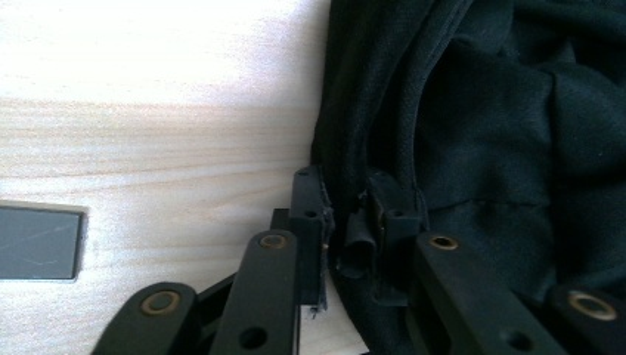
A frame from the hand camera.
camera-to-dark flat rectangle near (42, 243) distance (millimeters) = 96
pixel (146, 228)/pixel (335, 295) closer to camera = pixel (146, 228)
pixel (65, 153) depth value (millimeters) = 95
pixel (250, 167) range from camera (millimeters) = 117
pixel (56, 190) distance to camera (millimeters) = 96
pixel (65, 153)–the dark flat rectangle near (42, 243) distance (millimeters) = 28
distance from camera to pixel (353, 198) (millimeters) = 99
